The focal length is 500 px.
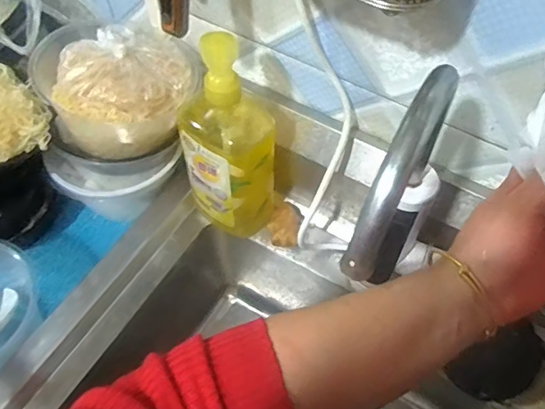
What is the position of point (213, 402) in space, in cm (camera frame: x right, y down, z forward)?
(-3.0, 10.4, 26.8)

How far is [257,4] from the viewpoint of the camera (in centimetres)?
52.3

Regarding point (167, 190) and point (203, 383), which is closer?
point (203, 383)

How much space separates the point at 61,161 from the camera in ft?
2.142

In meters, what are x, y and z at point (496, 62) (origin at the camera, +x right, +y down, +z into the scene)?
(0.195, -0.123, 0.415)

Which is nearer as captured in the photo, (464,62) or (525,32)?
(525,32)

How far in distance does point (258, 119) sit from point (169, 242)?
19.7 centimetres

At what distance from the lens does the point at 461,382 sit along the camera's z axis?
54.4 centimetres

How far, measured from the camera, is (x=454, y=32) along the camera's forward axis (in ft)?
1.360

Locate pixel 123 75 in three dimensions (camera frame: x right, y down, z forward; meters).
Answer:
(-0.159, -0.139, 0.563)

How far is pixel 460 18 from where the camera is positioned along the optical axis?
1.326 ft

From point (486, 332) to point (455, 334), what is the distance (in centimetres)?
2.1

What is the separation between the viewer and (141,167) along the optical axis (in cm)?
64.9

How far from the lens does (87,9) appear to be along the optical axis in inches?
27.69

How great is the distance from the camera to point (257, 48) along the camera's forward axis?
570 mm

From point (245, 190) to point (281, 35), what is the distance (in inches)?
6.75

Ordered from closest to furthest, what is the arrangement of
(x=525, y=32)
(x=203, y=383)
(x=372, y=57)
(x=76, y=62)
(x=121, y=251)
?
(x=203, y=383) < (x=525, y=32) < (x=372, y=57) < (x=76, y=62) < (x=121, y=251)

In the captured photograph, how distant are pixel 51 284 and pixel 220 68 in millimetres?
387

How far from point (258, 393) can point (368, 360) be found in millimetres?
62

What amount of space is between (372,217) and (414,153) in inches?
1.63

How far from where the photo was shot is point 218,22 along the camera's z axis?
57.4 centimetres

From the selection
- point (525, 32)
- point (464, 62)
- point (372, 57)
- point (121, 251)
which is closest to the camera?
point (525, 32)
